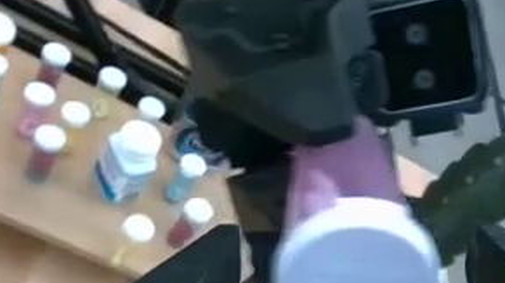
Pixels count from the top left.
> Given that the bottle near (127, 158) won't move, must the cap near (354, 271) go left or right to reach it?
Left.
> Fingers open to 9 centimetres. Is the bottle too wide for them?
No.
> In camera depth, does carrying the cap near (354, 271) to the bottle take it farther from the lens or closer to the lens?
Farther.
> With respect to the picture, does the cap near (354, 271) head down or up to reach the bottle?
Up.
